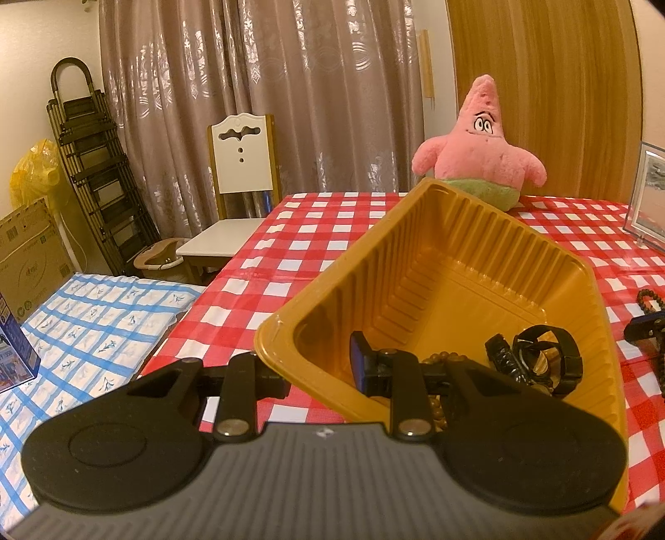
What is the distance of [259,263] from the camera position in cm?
40.7

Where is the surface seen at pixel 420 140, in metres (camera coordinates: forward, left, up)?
(1.284, -0.437, 0.558)

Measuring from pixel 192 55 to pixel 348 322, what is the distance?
1704mm

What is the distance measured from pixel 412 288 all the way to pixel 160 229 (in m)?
2.059

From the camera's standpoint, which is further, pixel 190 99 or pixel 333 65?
pixel 190 99

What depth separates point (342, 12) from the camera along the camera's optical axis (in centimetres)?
105.7

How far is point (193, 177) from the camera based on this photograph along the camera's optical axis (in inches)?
63.64

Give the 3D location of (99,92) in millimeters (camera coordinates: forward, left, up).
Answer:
(1414, 1498, 1136)

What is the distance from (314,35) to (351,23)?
183mm

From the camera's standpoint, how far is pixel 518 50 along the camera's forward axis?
39.9cm

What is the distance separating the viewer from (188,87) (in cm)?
135.7

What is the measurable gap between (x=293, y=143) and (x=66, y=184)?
131.9cm

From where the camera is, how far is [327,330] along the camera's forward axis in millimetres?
155

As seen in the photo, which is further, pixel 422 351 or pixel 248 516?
pixel 422 351

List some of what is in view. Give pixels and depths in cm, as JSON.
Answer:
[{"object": "pink star plush", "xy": [478, 150], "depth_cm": 42.4}, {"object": "black watch", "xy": [545, 357], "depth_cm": 20.6}, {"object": "golden plastic tray", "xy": [466, 266], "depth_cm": 30.1}, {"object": "white chair", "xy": [241, 187], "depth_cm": 149.0}]

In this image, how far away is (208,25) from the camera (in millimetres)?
1151

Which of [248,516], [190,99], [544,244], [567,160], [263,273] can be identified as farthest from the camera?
[190,99]

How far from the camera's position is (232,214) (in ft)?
5.359
